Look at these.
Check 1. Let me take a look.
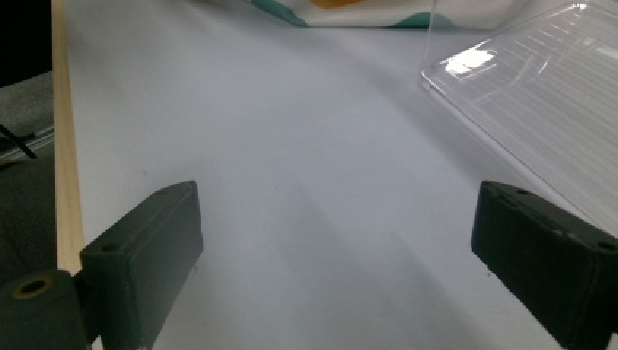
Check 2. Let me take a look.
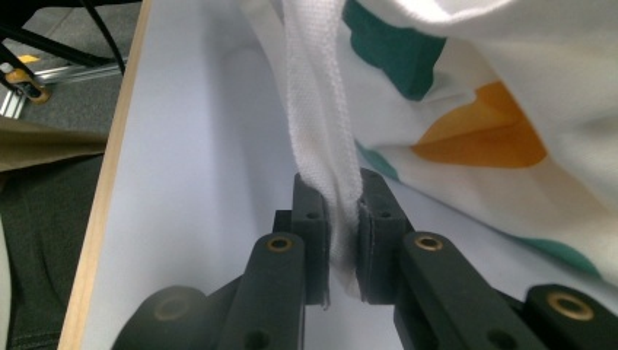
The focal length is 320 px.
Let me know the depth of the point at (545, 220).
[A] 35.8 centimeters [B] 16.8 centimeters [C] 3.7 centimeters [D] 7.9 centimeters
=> B
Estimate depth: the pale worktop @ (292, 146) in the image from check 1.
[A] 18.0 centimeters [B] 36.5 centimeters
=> A
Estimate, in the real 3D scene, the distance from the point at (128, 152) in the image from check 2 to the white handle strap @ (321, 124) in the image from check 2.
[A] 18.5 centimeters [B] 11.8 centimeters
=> A
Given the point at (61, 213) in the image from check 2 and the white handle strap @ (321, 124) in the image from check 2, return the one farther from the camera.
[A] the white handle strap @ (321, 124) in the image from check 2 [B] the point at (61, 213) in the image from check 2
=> B
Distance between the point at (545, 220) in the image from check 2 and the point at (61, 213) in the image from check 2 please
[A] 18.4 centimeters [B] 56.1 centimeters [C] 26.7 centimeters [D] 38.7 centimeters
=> D
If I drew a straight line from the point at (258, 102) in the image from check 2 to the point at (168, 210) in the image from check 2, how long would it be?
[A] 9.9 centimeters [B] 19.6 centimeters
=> A
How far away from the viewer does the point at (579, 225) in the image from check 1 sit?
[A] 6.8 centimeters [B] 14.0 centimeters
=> A
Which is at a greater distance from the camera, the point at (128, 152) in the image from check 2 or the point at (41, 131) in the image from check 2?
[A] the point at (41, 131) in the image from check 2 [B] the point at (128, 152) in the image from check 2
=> A
